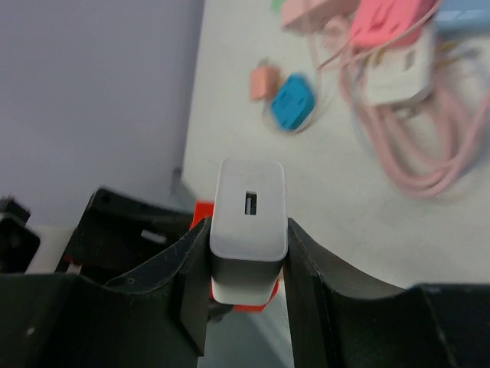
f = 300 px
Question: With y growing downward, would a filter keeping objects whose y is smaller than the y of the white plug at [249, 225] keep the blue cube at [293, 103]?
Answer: yes

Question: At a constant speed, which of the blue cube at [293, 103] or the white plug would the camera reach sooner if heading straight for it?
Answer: the white plug

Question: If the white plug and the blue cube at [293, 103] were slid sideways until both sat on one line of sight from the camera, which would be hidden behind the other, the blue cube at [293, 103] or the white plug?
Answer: the blue cube

